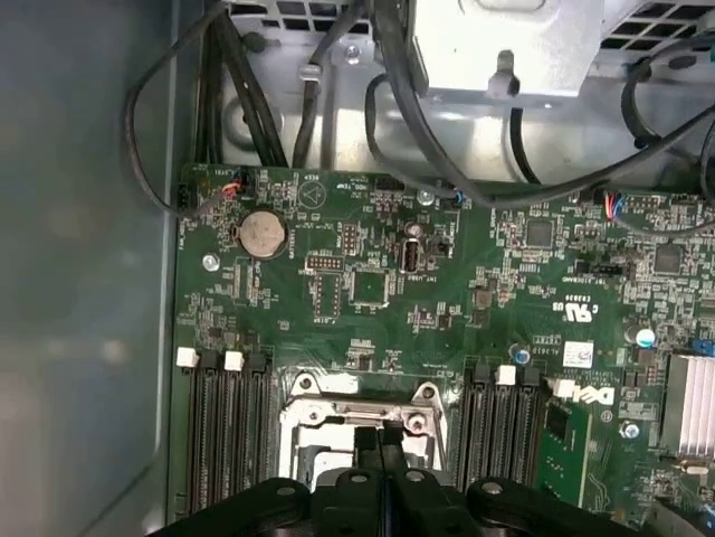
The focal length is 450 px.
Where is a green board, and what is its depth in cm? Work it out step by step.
Pixel: (371, 284)
Endpoints: (176, 308), (666, 368)
Size in the image = √((666 − 176)² + (368 − 308)²) = 494 px
Actual size ≈ 22.4 cm
Distance from the camera = focal length × actual size / size in the image = 450 × 22.4 / 494 = 20.4 cm
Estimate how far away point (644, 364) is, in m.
0.195
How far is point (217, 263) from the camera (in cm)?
19.9
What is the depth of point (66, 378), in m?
0.135
